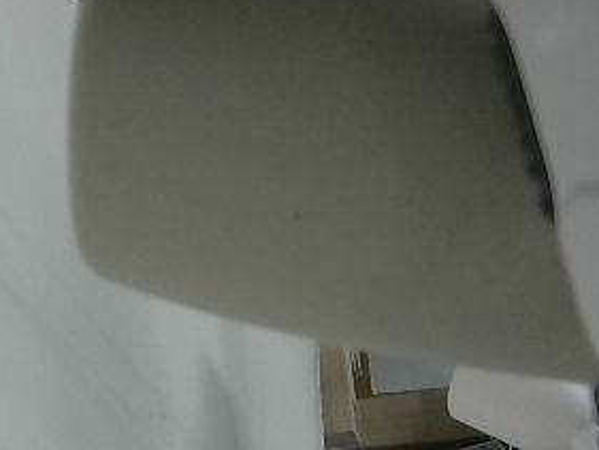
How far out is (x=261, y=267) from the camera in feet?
0.377

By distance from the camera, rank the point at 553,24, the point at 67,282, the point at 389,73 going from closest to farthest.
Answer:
the point at 553,24
the point at 389,73
the point at 67,282

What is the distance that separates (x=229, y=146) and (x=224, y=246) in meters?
0.012

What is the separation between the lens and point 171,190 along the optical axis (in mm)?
115

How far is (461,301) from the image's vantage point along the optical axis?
0.109m

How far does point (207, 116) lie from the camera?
11.1cm

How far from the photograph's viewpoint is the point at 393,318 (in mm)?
113

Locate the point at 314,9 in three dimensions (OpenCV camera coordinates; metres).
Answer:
(0.002, -0.023, 0.106)

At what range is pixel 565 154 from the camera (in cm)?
8.3

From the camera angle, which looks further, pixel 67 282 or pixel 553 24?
pixel 67 282

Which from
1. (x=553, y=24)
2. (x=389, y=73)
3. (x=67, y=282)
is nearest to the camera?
(x=553, y=24)

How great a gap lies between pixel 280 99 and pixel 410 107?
14mm

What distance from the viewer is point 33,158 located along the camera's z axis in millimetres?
423

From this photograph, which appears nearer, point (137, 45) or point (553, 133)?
point (553, 133)

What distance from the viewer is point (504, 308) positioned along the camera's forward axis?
0.108 metres

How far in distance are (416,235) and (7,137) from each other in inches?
12.64

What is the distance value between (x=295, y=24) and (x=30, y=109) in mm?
342

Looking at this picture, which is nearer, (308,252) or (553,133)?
(553,133)

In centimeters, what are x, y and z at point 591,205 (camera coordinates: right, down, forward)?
(2.3, -0.2, 8.1)

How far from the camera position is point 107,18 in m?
0.115

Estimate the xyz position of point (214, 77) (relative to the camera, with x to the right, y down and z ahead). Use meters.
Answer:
(-0.010, -0.017, 0.110)

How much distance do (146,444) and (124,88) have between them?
1.488 feet

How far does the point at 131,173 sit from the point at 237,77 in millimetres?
18
